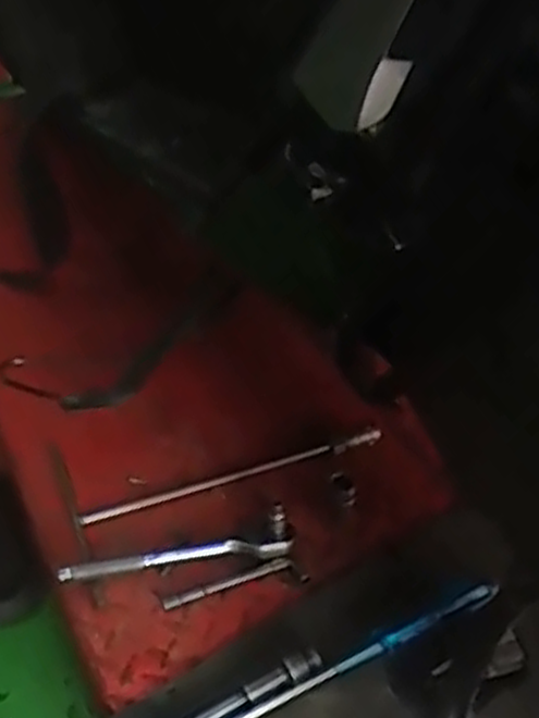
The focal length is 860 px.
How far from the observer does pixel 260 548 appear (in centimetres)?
70.4

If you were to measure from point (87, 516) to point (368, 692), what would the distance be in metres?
0.282

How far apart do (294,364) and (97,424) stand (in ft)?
0.646

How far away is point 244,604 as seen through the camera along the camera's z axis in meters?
0.682

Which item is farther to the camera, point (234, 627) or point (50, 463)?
point (50, 463)

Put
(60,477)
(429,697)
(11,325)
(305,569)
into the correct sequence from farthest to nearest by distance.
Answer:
1. (11,325)
2. (60,477)
3. (305,569)
4. (429,697)

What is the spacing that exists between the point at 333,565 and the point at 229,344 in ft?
0.727

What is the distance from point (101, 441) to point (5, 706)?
0.836ft

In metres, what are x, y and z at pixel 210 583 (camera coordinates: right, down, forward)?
(-0.048, 0.182, 0.695)

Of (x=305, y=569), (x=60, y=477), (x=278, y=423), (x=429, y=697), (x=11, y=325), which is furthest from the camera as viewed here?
(x=11, y=325)

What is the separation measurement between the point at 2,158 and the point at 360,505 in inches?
25.96

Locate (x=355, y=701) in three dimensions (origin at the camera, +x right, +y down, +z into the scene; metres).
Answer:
(0.060, 0.242, 0.614)

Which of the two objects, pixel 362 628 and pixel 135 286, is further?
pixel 135 286

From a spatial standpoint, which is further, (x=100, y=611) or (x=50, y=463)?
(x=50, y=463)

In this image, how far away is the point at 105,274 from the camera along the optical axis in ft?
3.244

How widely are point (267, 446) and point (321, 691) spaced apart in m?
0.294

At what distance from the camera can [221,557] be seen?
70.6cm

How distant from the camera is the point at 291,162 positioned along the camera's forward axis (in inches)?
16.89

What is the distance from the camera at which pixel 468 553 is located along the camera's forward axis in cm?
68.6

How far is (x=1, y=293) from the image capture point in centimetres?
101.7

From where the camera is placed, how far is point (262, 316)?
2.591 feet

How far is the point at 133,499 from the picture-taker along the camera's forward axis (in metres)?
0.770

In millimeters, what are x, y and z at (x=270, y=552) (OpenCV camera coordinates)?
(1, 158, 704)
